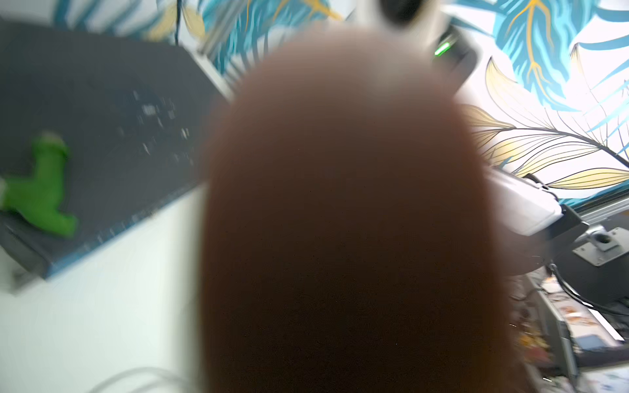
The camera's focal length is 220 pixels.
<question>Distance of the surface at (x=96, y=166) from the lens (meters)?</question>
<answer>about 0.275m</answer>
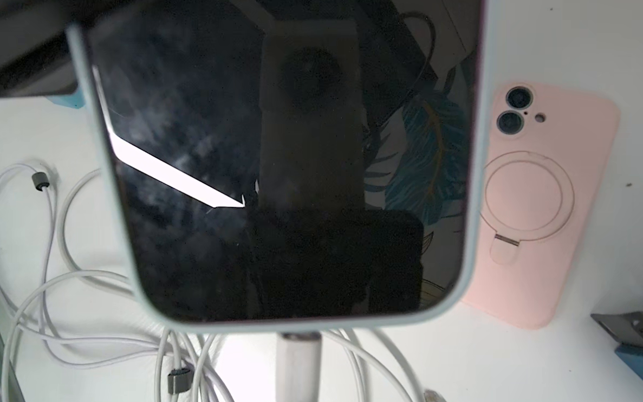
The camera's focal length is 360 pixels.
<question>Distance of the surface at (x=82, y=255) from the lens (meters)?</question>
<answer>about 0.325m</answer>
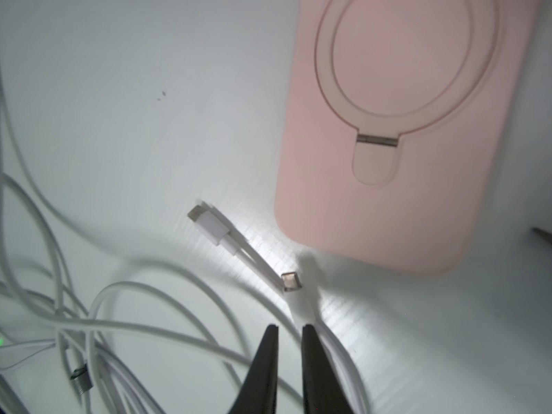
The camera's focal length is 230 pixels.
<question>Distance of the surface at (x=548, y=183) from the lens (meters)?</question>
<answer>about 0.076m</answer>
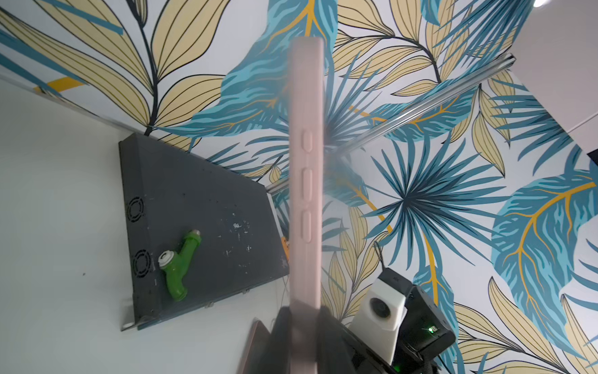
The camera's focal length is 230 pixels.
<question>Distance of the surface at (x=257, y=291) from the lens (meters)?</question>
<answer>about 0.593m</answer>
